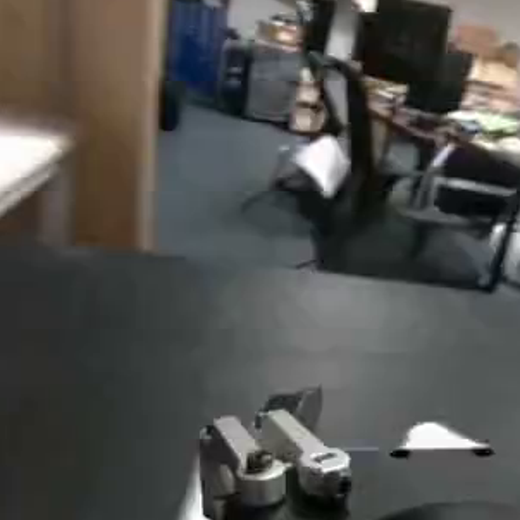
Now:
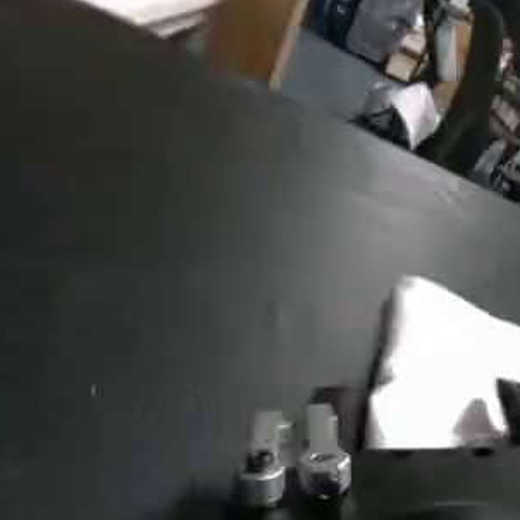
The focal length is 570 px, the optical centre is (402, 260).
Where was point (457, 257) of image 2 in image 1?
[292, 375]
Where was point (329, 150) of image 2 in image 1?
[165, 297]
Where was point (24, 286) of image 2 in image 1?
out of view
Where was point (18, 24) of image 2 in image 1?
out of view
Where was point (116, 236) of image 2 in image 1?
out of view
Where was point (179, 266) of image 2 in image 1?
out of view
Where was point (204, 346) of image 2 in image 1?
out of view
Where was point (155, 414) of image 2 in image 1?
out of view
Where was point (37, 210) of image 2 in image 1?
out of view
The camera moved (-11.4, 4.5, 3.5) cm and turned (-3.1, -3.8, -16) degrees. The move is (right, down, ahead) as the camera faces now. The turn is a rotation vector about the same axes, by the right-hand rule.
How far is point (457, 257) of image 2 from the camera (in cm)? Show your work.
In image 1: (292, 375)
Lens distortion: small
Corrected for the turn = (292, 375) rotated by (3.1, 3.8, 16) degrees = (308, 314)
Parallax in x = 308 - 457 = -149 px
Pixels from centre = 308 - 402 = -94 px
Depth = (focal length * move right - pixels from centre * move ahead) / parallax = (570 * (-11.4) - (-94) * 3.5) / (-149) = (-6498 - (-329)) / (-149) = -6169 / (-149) = 41.4 cm
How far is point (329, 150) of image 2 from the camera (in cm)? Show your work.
In image 1: (165, 297)
Lens distortion: small
Corrected for the turn = (165, 297) rotated by (3.1, 3.8, 16) degrees = (211, 206)
Parallax in x = 211 - 329 = -118 px
Pixels from centre = 211 - 402 = -191 px
Depth = (focal length * move right - pixels from centre * move ahead) / parallax = (570 * (-11.4) - (-191) * 3.5) / (-118) = (-6498 - (-668.5)) / (-118) = -5829.5 / (-118) = 49.4 cm
